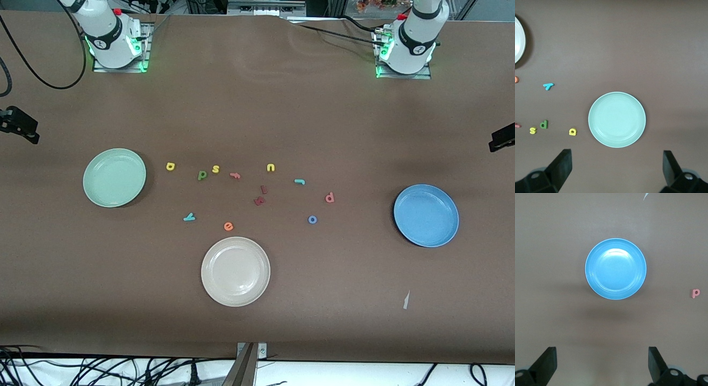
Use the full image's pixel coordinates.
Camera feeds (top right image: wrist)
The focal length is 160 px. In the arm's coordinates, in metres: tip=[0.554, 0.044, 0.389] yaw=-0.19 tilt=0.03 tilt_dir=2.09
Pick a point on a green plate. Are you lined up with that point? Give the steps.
Green plate: pixel (616, 119)
Spot straight below the gripper: (627, 104)
Error right in the picture ≈ -0.037 m
Error up in the picture ≈ -0.057 m
Picture right, in the arm's axes = (cos(yaw), sin(yaw)) = (cos(-0.19), sin(-0.19)) = (0.982, -0.189)
Picture up, in the arm's axes = (-sin(yaw), cos(yaw)) = (0.189, 0.982)
Move = error right × picture right + error up × picture up = -0.037 × (0.982, -0.189) + (-0.057) × (0.189, 0.982) = (-0.047, -0.049) m
New position = tip + move = (0.554, 0.044) + (-0.047, -0.049) = (0.507, -0.005) m
Length of the move = √((-0.047)² + (-0.049)²) = 0.068 m
Lined up (within 0.02 m)? 0.068 ≥ 0.02, so no
